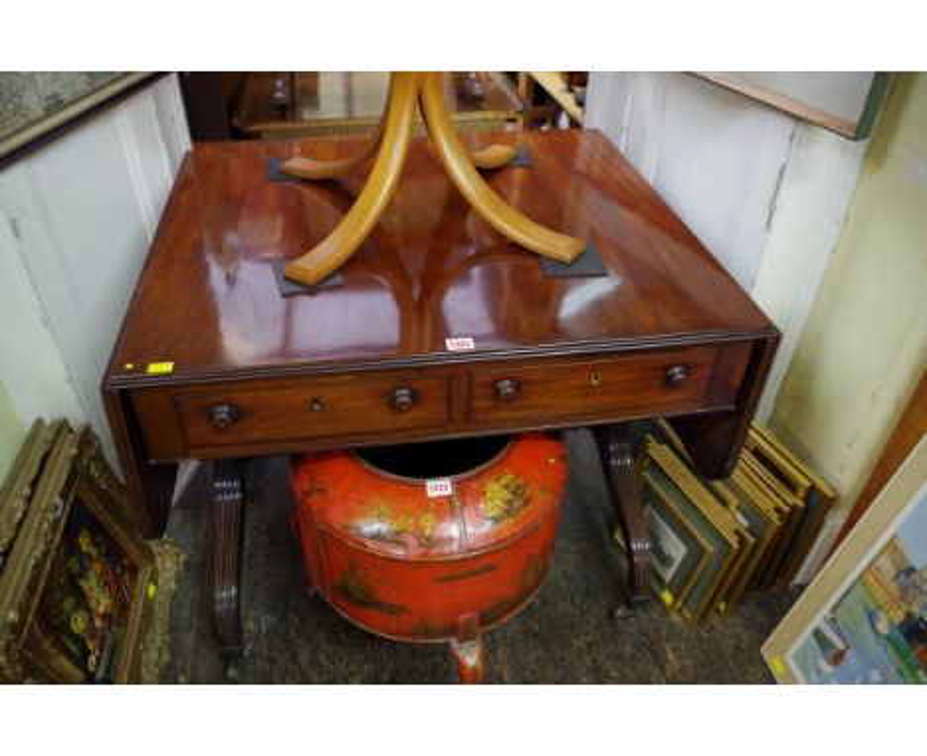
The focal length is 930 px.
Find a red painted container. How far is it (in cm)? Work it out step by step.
Position in the image: (430, 531)
Edges: (304, 549), (559, 511)
Apparent span = √((559 − 304)² + (549 − 511)²) = 258 px
True span ≈ 39.8 cm
Distance = focal length × true span ÷ apparent span = 930 × 39.8 ÷ 258 = 143.5 cm
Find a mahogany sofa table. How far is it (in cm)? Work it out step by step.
Position in the image: (407, 315)
Edges: (115, 345), (757, 309)
Apparent span = √((757 − 115)² + (345 − 309)²) = 643 px
True span ≈ 92.6 cm
Distance = focal length × true span ÷ apparent span = 930 × 92.6 ÷ 643 = 133.9 cm
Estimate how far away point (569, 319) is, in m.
1.312
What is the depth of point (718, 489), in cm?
170.1
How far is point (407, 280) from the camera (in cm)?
137.4
